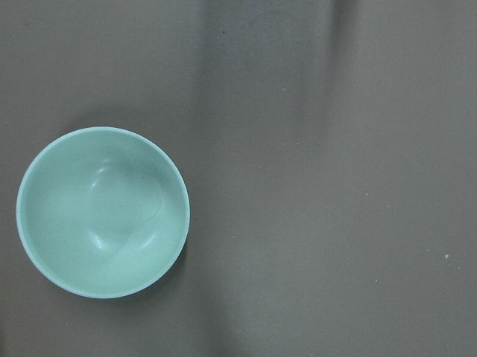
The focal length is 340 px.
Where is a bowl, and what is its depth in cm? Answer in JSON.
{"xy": [103, 213], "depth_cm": 32.0}
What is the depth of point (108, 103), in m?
0.324
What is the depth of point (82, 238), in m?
0.312
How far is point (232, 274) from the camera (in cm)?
33.0
